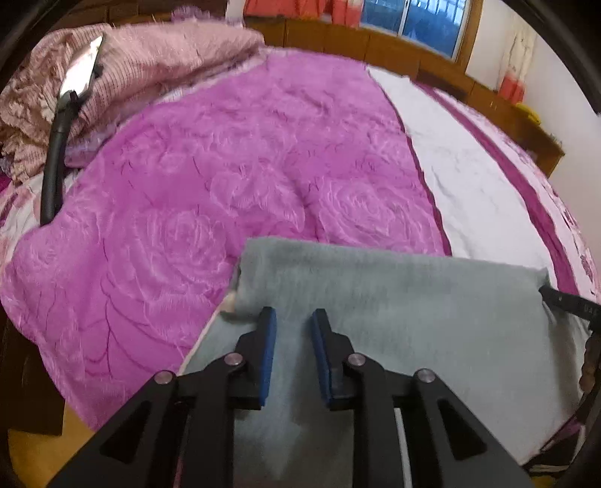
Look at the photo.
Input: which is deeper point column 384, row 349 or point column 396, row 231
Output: Point column 396, row 231, it's more distant.
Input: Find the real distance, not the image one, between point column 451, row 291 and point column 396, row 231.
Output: Estimated: 62mm.
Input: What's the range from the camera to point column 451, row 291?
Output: About 131mm.
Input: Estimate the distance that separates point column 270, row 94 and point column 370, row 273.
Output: Around 378mm.
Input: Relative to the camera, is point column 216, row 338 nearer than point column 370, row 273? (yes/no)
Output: Yes.
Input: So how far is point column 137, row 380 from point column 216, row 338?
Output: They're about 47mm apart.
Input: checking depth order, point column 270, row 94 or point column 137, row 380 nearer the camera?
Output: Point column 137, row 380 is nearer.
